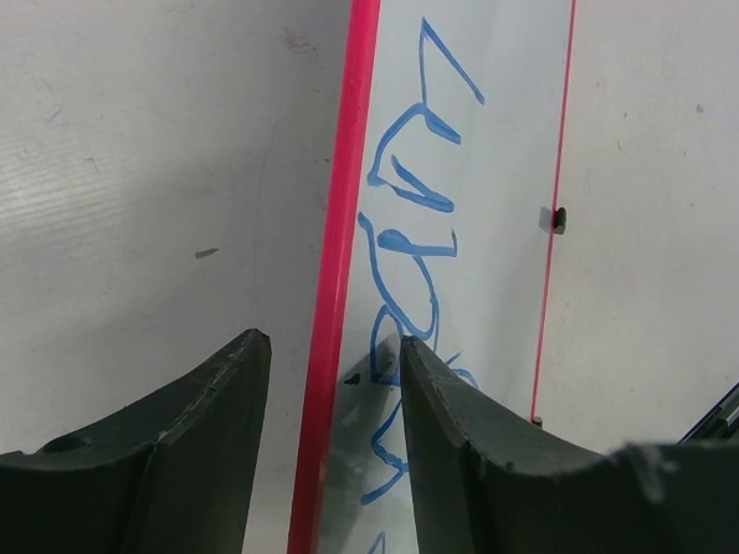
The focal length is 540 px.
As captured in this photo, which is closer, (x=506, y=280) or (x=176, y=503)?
(x=176, y=503)

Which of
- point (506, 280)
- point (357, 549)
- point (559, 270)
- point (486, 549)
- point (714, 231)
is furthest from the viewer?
point (714, 231)

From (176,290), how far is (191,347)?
0.031 meters

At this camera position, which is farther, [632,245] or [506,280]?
[632,245]

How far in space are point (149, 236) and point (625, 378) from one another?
0.434 m

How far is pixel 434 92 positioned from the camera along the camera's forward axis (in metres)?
0.170

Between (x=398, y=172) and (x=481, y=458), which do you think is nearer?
(x=481, y=458)

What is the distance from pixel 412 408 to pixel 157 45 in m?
0.235

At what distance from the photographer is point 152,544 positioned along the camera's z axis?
65 mm

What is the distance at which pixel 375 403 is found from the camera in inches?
5.91

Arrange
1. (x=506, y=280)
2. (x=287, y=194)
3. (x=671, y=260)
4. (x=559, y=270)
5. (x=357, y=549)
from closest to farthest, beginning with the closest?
(x=357, y=549)
(x=506, y=280)
(x=287, y=194)
(x=559, y=270)
(x=671, y=260)

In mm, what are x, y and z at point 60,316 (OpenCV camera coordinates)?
(-143, 18, 241)

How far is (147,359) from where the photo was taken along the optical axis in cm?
26.4

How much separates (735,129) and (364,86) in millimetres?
629

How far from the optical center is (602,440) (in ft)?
1.591

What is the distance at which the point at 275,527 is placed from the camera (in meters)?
0.307

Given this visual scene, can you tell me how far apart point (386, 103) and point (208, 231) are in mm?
164

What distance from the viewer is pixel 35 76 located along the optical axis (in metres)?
0.233

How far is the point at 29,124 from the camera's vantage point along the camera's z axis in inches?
9.13

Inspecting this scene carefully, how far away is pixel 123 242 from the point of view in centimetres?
25.6

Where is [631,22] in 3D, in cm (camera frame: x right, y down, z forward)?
(23.2, -22.5, 48.3)

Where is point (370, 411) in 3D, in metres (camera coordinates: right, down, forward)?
(0.000, 0.037, 0.148)

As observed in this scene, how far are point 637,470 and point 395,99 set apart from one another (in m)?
0.129
